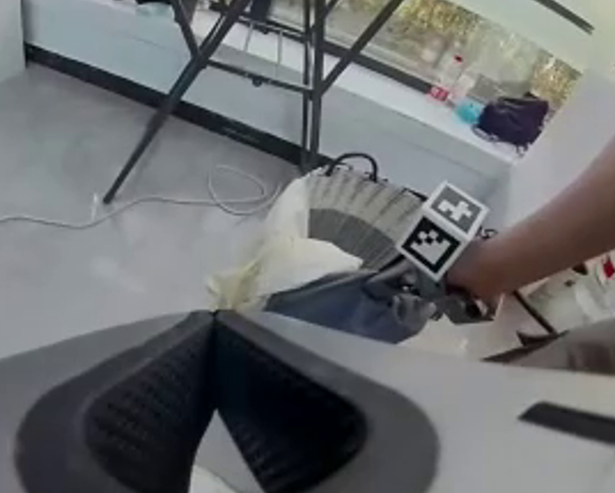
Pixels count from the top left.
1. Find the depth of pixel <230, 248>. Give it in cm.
About 105.1 cm from the camera.
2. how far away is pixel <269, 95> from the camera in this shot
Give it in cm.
The camera is 118.2 cm from pixel <269, 95>.
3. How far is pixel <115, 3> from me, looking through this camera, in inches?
36.6 in, roughly.
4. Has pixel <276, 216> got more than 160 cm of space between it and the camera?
no
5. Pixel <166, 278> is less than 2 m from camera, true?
yes
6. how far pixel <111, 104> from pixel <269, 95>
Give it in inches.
Approximately 25.7 in.
